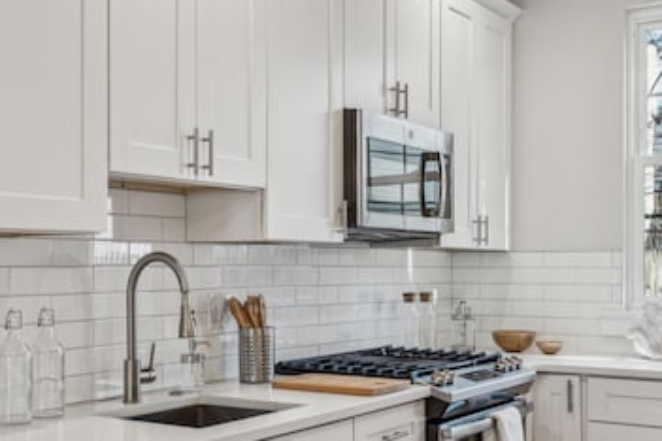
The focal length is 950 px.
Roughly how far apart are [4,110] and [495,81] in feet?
9.34

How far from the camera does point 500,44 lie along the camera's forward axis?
4554 millimetres

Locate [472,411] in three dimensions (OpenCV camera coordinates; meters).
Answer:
(0.49, 0.66, 3.29)

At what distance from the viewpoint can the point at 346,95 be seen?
3344 mm

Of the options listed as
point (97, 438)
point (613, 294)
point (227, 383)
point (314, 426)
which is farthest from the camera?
point (613, 294)

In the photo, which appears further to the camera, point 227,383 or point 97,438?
point 227,383

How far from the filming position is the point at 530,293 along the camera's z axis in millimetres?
4581

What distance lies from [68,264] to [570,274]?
2614mm

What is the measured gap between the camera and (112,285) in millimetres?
2783

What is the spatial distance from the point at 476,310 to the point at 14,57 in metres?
3.08

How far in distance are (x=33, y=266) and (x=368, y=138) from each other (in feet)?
4.25

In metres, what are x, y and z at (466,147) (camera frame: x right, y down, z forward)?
(0.58, -0.31, 4.20)

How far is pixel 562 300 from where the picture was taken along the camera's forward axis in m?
4.50

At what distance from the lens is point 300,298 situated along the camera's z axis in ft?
11.9

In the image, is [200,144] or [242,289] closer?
[200,144]

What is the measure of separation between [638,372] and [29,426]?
2.39 metres

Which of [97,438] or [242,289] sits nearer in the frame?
[97,438]

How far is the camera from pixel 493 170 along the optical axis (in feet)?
14.5

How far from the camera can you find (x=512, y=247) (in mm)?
4643

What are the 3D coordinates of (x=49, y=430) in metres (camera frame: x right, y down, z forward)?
(-0.66, 0.50, 2.19)

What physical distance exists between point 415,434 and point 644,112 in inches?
85.8

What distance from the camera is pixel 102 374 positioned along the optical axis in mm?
2726

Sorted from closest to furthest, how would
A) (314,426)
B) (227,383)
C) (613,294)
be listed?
(314,426) < (227,383) < (613,294)
